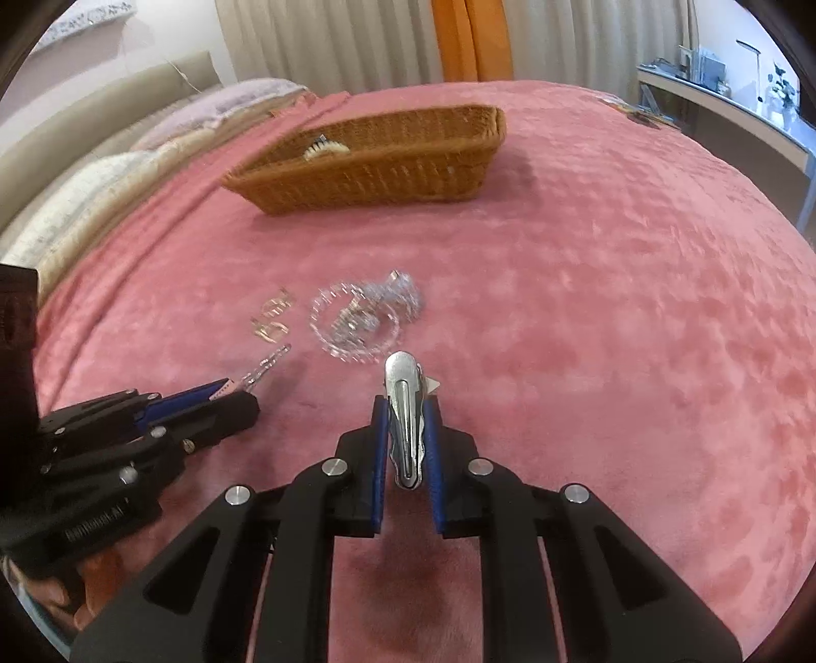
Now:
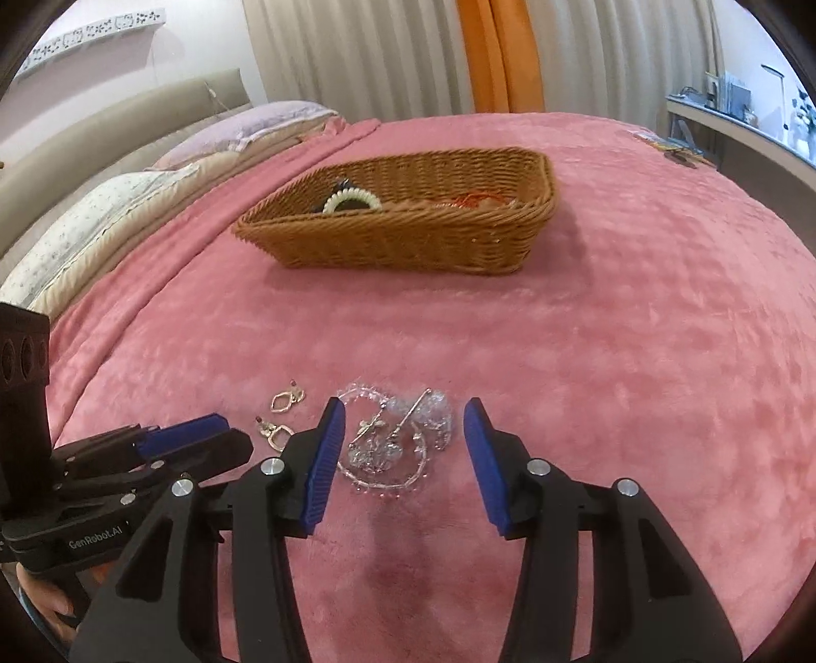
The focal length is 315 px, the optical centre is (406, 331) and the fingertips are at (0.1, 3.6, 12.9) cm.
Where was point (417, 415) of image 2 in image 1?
[390, 295]
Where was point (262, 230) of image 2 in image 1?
[249, 179]
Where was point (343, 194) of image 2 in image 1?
[319, 147]
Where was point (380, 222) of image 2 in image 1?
[353, 160]
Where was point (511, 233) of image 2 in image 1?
[464, 162]
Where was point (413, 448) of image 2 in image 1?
[387, 322]
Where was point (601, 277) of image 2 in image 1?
[548, 200]
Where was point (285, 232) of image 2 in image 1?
[270, 177]
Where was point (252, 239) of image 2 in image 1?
[239, 190]
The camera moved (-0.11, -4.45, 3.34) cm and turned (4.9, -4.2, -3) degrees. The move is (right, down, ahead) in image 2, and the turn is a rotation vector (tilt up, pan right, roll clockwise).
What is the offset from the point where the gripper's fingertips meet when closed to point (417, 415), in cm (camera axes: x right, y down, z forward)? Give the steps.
Match in image 1: (390, 295)
Lens distortion: small
Corrected for the turn = (390, 295) rotated by (-4.9, 4.2, 3) degrees = (414, 322)
Shift in y = 322 - 415 = -93 px
Pixels from centre = 322 - 331 = -9 px
Depth = (focal length * move down - pixels from centre * move ahead) / shift = (315 * (-4.45) - (-9) * 3.34) / (-93) = (-1401.75 - (-30.06)) / (-93) = -1371.69 / (-93) = 14.7 cm
Right of the camera = (x - centre x) * depth / focal length = (417 - 406) * 14.7 / 315 = 0.5 cm
Down from the camera = (y - centre y) * depth / focal length = (415 - 331) * 14.7 / 315 = 3.9 cm
Offset = (right, down, depth) - fingertips = (0.5, 3.9, 14.7) - (0.1, 3.6, 12.9) = (0.4, 0.3, 1.8) cm
Is that point where the fingertips would close? no
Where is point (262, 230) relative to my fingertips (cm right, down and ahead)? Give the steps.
Match in image 1: (249, 179)
Lens distortion: too large to triangulate
Depth by eye ≈ 23.3 cm
Right of the camera ≈ -12.0 cm
Down from the camera ≈ -8.4 cm
Offset = (right, down, depth) - fingertips = (-12.0, -8.4, 23.3) - (0.1, 3.6, 12.9) = (-12.1, -12.0, 10.4) cm
Is that point where the fingertips would close? no
